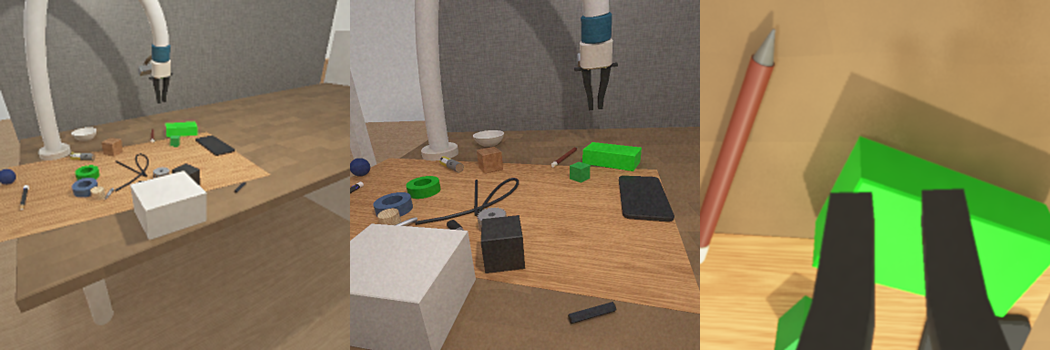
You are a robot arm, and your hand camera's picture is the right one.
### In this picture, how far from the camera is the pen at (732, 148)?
The pen at (732, 148) is at a depth of 0.214 metres.

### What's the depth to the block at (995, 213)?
The block at (995, 213) appears at a camera distance of 0.222 metres.

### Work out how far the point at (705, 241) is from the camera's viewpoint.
Measured from the camera, the point at (705, 241) is 0.246 metres away.

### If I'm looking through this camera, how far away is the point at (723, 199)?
In this image, the depth of the point at (723, 199) is roughly 0.233 metres.

